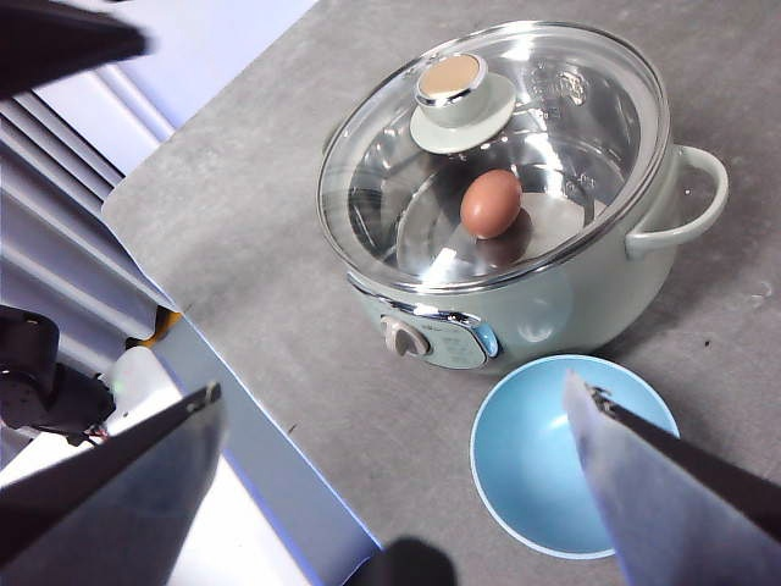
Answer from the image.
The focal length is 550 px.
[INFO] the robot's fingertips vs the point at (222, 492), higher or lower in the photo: higher
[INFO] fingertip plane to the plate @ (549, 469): 18.2 centimeters
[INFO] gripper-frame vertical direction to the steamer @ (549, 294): down
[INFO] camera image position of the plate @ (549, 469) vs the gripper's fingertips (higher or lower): lower
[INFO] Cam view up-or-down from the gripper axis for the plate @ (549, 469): down
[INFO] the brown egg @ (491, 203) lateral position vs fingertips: right 6.8 centimeters
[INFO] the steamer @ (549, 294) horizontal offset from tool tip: right 8.8 centimeters
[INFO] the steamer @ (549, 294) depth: 32.2 centimeters
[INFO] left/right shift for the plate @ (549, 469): right 9.9 centimeters
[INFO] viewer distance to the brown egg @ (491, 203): 40.8 centimeters
